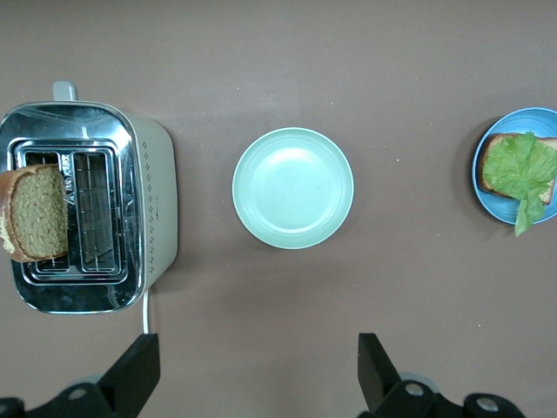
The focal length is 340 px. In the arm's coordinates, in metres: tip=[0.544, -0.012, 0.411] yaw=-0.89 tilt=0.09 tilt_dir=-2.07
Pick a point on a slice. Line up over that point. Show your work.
Slice: pixel (33, 211)
Where the gripper would land: (266, 207)
Gap right in the picture ~ -0.247 m
Gap up in the picture ~ 0.035 m
Picture right, in the arm's axes = (cos(yaw), sin(yaw)) = (cos(-0.89), sin(-0.89)) = (0.629, -0.777)
Picture up, in the arm's axes = (-sin(yaw), cos(yaw)) = (0.777, 0.629)
Move = gap right * picture right + gap up * picture up = -0.247 * (0.629, -0.777) + 0.035 * (0.777, 0.629) = (-0.128, 0.214) m
Goal = tip + move = (0.544, -0.012) + (-0.128, 0.214) = (0.416, 0.202) m
Distance to move = sqrt((-0.128)**2 + 0.214**2) = 0.249 m
Already lined up (within 0.02 m)? 0.249 >= 0.02, so no
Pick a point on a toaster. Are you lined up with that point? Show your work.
Toaster: pixel (113, 156)
Where the gripper would land: (266, 207)
Gap right in the picture ~ -0.169 m
Gap up in the picture ~ 0.092 m
Picture right, in the arm's axes = (cos(yaw), sin(yaw)) = (cos(-0.89), sin(-0.89)) = (0.629, -0.777)
Picture up, in the arm's axes = (-sin(yaw), cos(yaw)) = (0.777, 0.629)
Move = gap right * picture right + gap up * picture up = -0.169 * (0.629, -0.777) + 0.092 * (0.777, 0.629) = (-0.035, 0.189) m
Goal = tip + move = (0.544, -0.012) + (-0.035, 0.189) = (0.509, 0.177) m
Distance to move = sqrt((-0.035)**2 + 0.189**2) = 0.192 m
Lined up (within 0.02 m)? 0.192 >= 0.02, so no
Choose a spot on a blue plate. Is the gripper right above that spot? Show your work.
Blue plate: pixel (292, 183)
Where the gripper would land: (266, 207)
Gap right in the picture ~ 0.046 m
Gap up in the picture ~ 0.040 m
Picture right, in the arm's axes = (cos(yaw), sin(yaw)) = (cos(-0.89), sin(-0.89)) = (0.629, -0.777)
Picture up, in the arm's axes = (-sin(yaw), cos(yaw)) = (0.777, 0.629)
Move = gap right * picture right + gap up * picture up = 0.046 * (0.629, -0.777) + 0.040 * (0.777, 0.629) = (0.060, -0.011) m
Goal = tip + move = (0.544, -0.012) + (0.060, -0.011) = (0.604, -0.023) m
Distance to move = sqrt(0.060**2 + (-0.011)**2) = 0.061 m
Lined up (within 0.02 m)? 0.061 >= 0.02, so no
